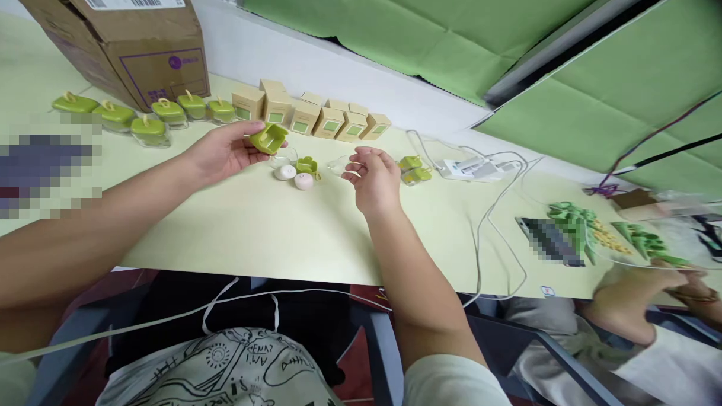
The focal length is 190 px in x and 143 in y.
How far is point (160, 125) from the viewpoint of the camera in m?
0.221

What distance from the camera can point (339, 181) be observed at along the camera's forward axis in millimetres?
404

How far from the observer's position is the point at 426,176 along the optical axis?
0.502 meters

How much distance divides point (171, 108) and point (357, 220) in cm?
42.4

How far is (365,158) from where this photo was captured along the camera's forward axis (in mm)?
287

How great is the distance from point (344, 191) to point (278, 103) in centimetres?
28.0

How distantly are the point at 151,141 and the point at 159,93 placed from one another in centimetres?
13.2

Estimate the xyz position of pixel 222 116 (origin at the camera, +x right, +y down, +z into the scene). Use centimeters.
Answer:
(-26.6, -22.9, 31.1)

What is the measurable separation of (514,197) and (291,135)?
710mm

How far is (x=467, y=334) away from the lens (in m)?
0.305

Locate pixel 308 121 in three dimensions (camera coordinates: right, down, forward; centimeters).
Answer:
(-11.2, -23.8, 39.8)

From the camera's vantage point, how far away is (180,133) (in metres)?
0.272

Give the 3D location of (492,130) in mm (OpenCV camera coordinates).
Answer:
(387, -299, 732)

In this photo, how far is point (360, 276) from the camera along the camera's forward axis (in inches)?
13.07

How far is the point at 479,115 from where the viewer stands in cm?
64.9

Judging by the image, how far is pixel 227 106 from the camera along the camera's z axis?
0.309 metres
